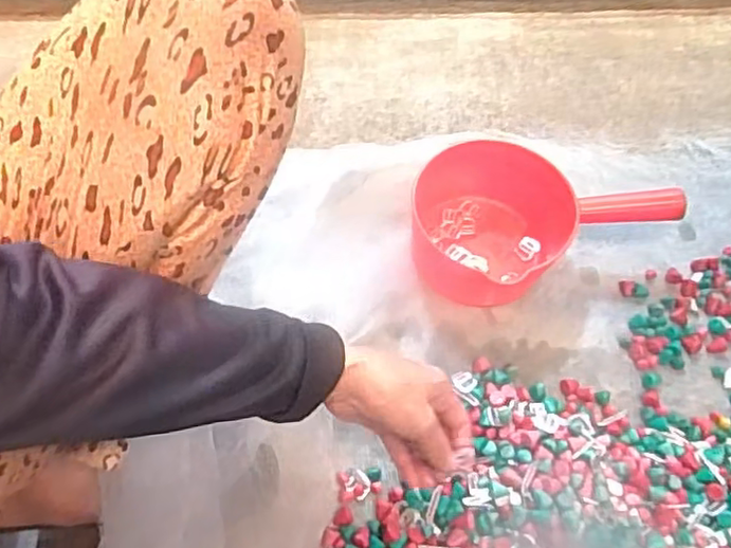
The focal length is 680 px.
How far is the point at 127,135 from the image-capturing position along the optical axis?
0.34m

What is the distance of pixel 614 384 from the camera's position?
0.63 meters

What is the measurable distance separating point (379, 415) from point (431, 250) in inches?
8.11

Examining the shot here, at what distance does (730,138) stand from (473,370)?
39.7cm

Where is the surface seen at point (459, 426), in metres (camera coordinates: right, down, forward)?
(0.070, 0.114, 0.513)

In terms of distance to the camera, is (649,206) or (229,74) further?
(649,206)

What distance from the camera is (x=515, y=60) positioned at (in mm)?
1034

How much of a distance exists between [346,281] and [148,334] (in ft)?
1.06

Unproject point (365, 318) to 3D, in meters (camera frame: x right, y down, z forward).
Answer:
(0.000, 0.042, 0.635)

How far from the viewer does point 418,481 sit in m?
0.52

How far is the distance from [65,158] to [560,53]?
87.9cm

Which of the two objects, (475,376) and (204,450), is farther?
(475,376)

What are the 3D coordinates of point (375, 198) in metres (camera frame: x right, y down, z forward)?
(0.010, -0.078, 0.704)

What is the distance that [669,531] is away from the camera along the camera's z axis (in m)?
0.56

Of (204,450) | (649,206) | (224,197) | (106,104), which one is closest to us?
(106,104)

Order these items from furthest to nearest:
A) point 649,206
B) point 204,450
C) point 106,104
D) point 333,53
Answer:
1. point 333,53
2. point 649,206
3. point 204,450
4. point 106,104

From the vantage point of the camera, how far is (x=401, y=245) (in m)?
0.69

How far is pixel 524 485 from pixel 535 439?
4.1cm

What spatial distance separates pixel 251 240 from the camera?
0.65m

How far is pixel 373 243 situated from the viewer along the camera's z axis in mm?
681

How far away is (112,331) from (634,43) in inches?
38.54

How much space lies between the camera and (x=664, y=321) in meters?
0.66

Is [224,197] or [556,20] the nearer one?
[224,197]
